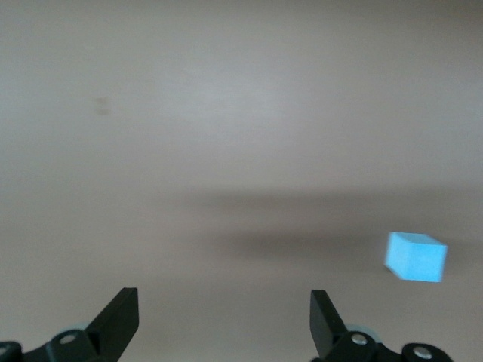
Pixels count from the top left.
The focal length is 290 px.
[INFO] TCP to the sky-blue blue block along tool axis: 0.279 m
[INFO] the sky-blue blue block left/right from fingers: 0.275 m right
